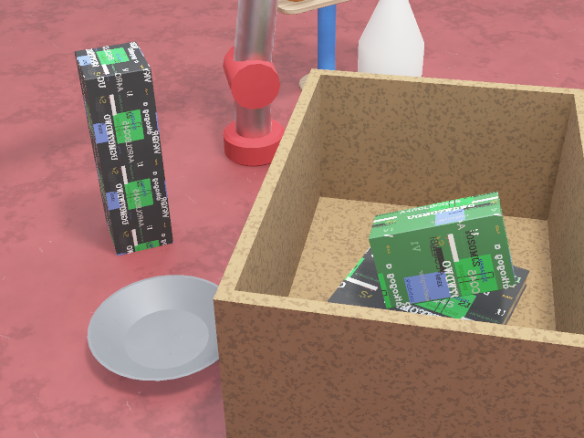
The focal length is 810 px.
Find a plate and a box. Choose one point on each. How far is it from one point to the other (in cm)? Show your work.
Plate: at (156, 328), depth ≈ 82.2 cm
Box: at (126, 145), depth ≈ 85.0 cm
Difference in the image plane ≈ 19.2 cm
Depth difference = 85.0 - 82.2 = 2.8 cm
Distance = sqrt(difference in the image plane^2 + depth difference^2) = sqrt(19.2^2 + 2.8^2) = 19.4 cm
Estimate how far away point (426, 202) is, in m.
0.982
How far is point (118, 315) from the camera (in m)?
0.826
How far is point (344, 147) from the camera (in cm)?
96.1
